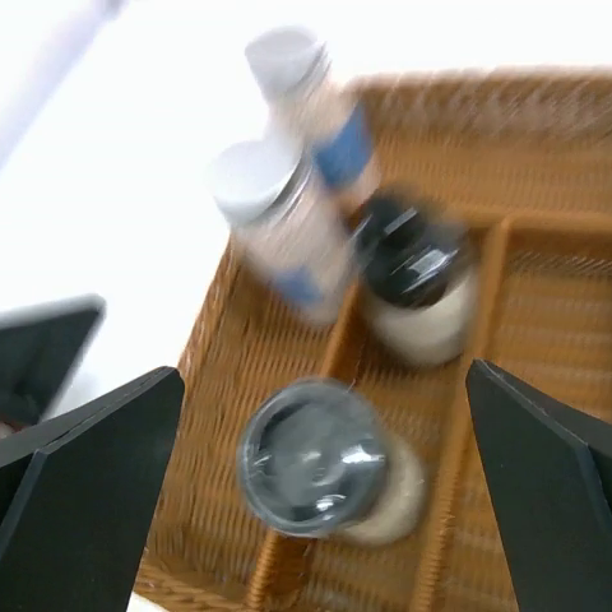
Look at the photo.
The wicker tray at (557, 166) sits 37.7 centimeters from the camera.
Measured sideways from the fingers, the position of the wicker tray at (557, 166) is 17.1 centimeters to the right.
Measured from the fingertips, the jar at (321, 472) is 7.4 centimeters away.
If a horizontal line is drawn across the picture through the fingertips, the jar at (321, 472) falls below it.
